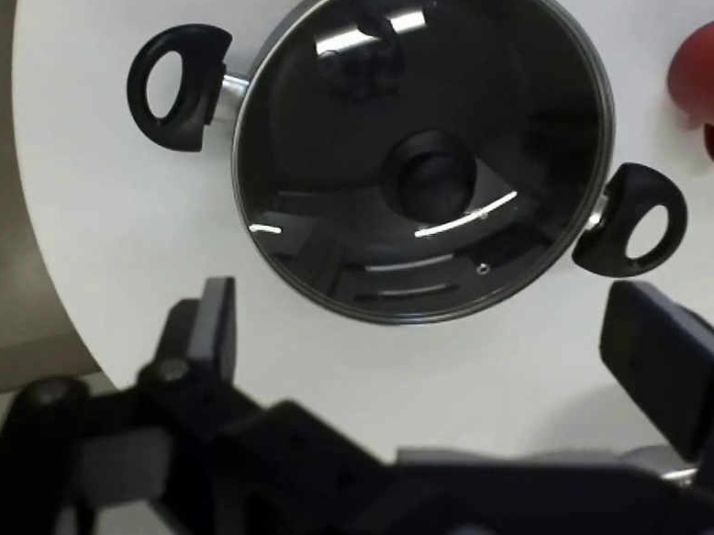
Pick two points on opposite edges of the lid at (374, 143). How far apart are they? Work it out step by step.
Real size ≈ 24.3 cm
Endpoints: (232, 143), (612, 143)
Size in pixels = 612 − 232 = 380 px
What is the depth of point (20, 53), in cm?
51.7
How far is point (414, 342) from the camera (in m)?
0.641
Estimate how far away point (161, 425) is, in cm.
10.8
